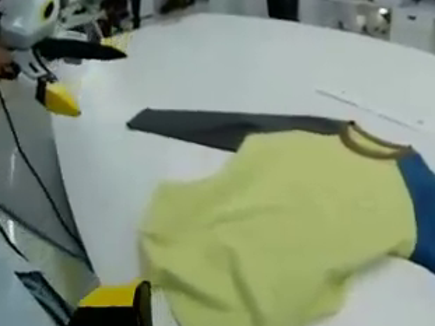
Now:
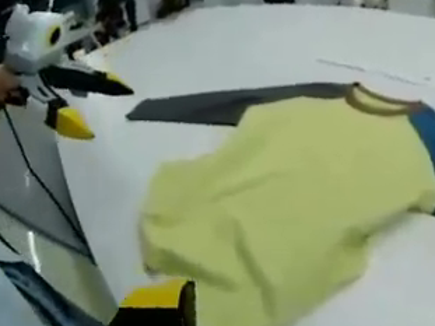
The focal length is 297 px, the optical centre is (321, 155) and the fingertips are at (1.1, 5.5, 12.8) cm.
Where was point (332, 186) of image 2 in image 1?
[320, 225]
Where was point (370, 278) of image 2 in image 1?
[348, 314]
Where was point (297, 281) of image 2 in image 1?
[284, 310]
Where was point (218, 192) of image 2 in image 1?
[214, 218]
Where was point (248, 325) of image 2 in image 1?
out of view
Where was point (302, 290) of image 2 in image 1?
[288, 318]
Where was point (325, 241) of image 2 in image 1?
[310, 276]
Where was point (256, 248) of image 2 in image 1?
[249, 277]
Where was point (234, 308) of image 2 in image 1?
out of view
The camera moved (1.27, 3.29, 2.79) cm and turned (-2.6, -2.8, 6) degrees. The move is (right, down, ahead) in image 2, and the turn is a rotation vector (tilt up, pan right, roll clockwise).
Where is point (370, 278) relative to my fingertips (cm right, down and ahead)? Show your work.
Match in image 1: (348, 314)
Lens distortion: too large to triangulate
Depth ≈ 24.0 cm
Right of the camera ≈ 4.3 cm
Down from the camera ≈ 10.7 cm
Offset = (right, down, depth) - fingertips = (4.3, 10.7, 24.0) - (1.1, 5.5, 12.8) = (3.2, 5.2, 11.2) cm
Between the fingers? no
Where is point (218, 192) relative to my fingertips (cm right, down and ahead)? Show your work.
Match in image 1: (214, 218)
Lens distortion: too large to triangulate
Depth ≈ 33.8 cm
Right of the camera ≈ -12.2 cm
Down from the camera ≈ 4.4 cm
Offset = (right, down, depth) - fingertips = (-12.2, 4.4, 33.8) - (1.1, 5.5, 12.8) = (-13.3, -1.1, 21.0) cm
Between the fingers? no
